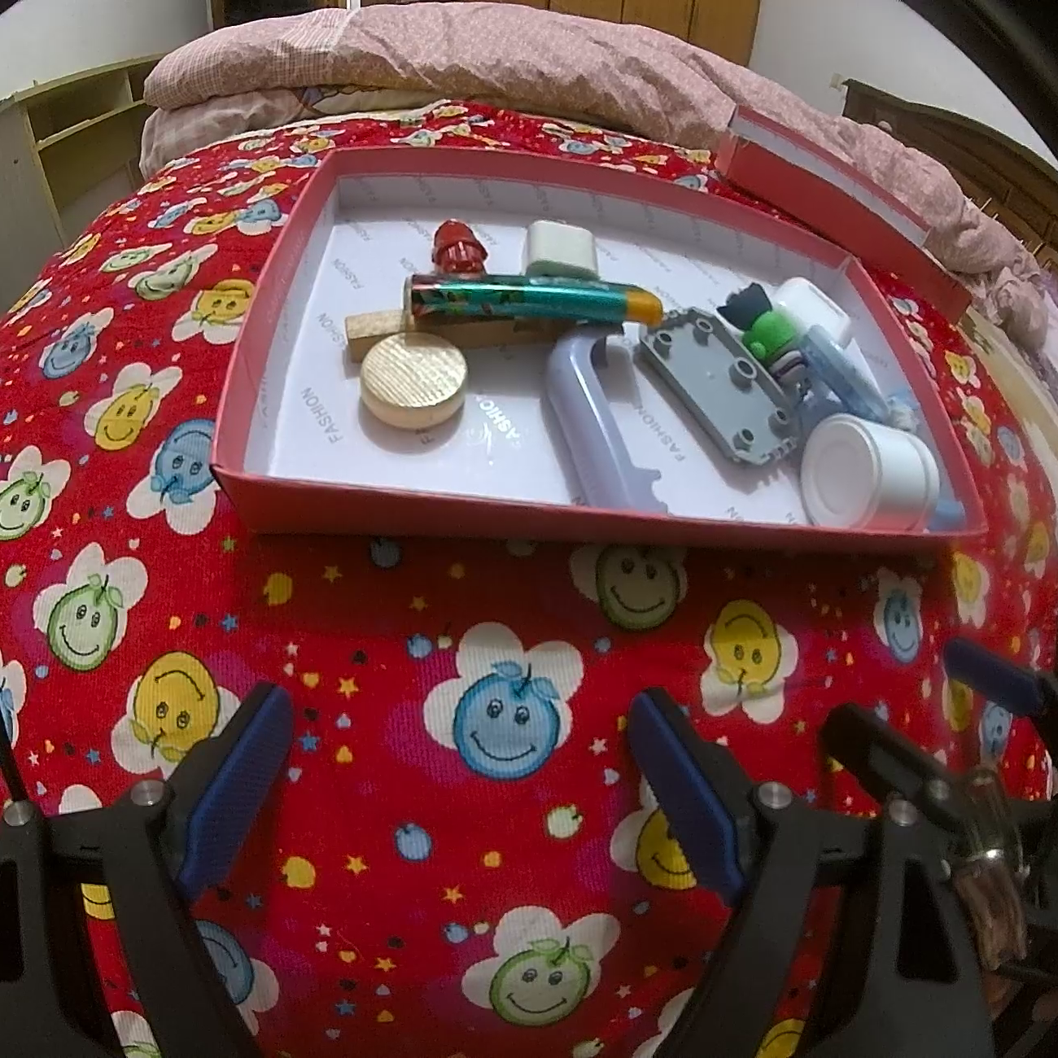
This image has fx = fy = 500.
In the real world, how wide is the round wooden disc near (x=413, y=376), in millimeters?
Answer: 29 millimeters
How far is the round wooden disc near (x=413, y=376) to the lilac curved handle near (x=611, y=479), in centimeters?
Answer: 6.1 centimeters
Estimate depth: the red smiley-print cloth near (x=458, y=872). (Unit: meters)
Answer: 0.102 meters
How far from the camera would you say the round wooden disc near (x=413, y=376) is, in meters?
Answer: 0.133 meters
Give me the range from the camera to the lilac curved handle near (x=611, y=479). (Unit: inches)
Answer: 4.8 inches
